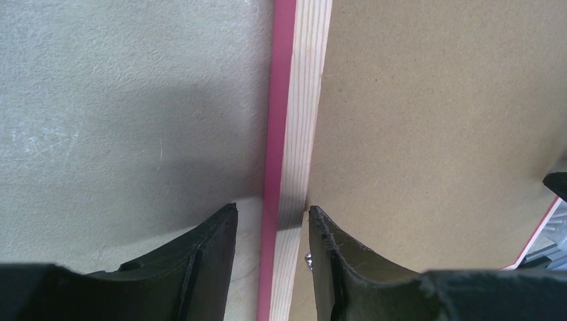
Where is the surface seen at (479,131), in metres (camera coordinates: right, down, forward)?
(0.139, -0.023, 0.206)

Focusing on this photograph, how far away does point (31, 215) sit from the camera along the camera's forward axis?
111 millimetres

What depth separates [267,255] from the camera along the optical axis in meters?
0.167

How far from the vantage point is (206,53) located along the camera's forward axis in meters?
0.109

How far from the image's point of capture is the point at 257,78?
122 mm

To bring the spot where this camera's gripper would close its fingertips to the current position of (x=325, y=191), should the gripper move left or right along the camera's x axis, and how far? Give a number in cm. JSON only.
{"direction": "right", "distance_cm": 3.0}

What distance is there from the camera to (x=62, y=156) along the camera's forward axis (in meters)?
0.106

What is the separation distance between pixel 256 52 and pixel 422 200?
0.169 metres

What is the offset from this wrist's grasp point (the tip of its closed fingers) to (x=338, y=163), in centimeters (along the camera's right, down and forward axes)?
(3.7, -2.4, 1.6)

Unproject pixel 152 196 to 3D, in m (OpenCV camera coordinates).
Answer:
(-0.061, 0.015, 0.128)

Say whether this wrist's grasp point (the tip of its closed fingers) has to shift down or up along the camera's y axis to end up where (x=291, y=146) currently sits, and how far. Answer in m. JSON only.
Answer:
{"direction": "up", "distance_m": 0.032}

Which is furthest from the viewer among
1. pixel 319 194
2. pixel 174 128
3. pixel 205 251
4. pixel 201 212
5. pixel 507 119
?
pixel 507 119

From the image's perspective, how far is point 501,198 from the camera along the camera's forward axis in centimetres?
27.1

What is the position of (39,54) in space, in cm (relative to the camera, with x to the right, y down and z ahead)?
(-7.8, -3.4, 8.9)

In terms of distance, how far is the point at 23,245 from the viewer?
0.115 metres

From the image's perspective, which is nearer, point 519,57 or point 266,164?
point 266,164

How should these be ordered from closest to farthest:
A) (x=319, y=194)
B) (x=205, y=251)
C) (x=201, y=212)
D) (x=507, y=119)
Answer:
(x=205, y=251)
(x=201, y=212)
(x=319, y=194)
(x=507, y=119)

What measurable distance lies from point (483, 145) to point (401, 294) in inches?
8.74

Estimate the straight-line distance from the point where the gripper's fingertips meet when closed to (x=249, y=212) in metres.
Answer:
0.015

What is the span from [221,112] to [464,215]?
0.785 ft

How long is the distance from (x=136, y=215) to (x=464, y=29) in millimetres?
193

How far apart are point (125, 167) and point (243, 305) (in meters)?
0.126

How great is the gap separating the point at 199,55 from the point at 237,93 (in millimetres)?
21

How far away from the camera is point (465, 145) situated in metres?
0.206

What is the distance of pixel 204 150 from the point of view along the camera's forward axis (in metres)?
0.128

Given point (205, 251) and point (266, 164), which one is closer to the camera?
point (205, 251)

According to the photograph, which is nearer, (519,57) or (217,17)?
(217,17)
